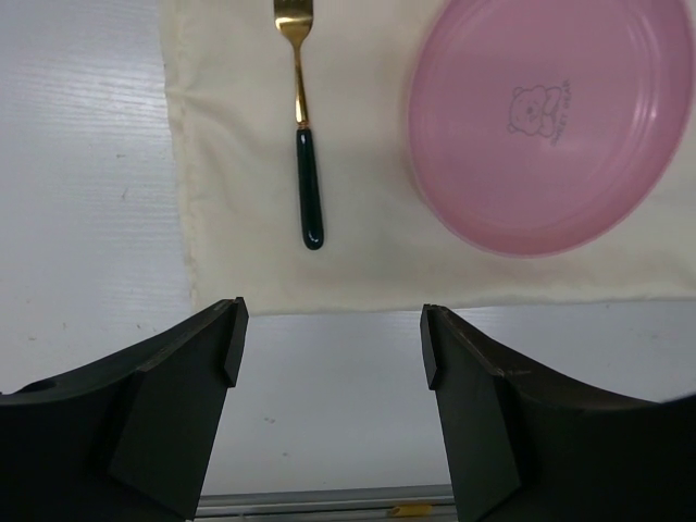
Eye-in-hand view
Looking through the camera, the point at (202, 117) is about 27.0 centimetres away.
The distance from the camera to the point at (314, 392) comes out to 35.7 centimetres.
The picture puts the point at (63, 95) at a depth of 25.8 centimetres.
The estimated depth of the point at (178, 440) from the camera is 10.1 centimetres.
